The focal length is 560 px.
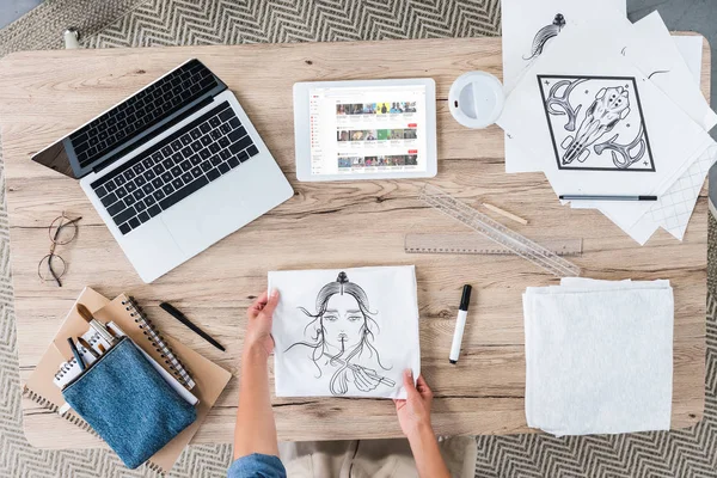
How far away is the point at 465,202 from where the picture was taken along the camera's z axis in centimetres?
95

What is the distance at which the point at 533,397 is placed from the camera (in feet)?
3.13

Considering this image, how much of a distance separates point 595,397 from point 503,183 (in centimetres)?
40

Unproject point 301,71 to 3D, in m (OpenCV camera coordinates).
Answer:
(-0.10, -0.28, 0.93)

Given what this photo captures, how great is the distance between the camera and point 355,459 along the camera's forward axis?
1.08 m

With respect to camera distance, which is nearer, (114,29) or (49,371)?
(49,371)

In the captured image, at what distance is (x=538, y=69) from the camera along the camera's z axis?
936 millimetres

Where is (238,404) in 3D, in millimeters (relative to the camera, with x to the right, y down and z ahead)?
(-207, 286, 959)

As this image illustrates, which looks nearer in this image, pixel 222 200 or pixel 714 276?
pixel 222 200

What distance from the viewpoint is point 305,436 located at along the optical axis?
97 centimetres

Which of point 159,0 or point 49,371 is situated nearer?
point 49,371

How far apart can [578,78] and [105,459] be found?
1.46 metres

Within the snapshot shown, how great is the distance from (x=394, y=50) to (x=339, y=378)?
0.56m

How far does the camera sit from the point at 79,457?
1.49 m

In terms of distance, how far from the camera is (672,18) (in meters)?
1.43

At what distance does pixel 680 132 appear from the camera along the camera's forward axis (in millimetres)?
940

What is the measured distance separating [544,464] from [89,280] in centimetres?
122

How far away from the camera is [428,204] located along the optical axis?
3.13 feet

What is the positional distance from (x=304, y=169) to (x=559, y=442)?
1.06 meters

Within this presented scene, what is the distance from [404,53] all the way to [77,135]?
22.1 inches

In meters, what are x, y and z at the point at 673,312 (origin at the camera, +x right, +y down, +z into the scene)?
(0.54, 0.13, 0.96)
